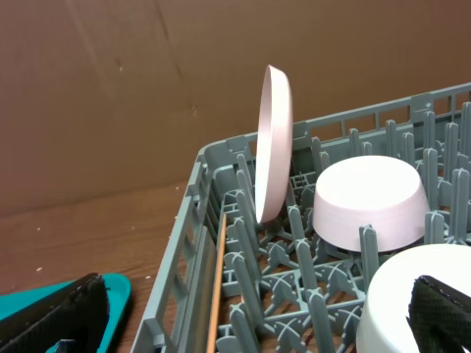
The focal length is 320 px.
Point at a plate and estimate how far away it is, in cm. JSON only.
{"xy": [274, 142], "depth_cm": 29.0}
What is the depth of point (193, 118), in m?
0.60
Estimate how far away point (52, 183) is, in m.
0.67
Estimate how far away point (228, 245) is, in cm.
39.4
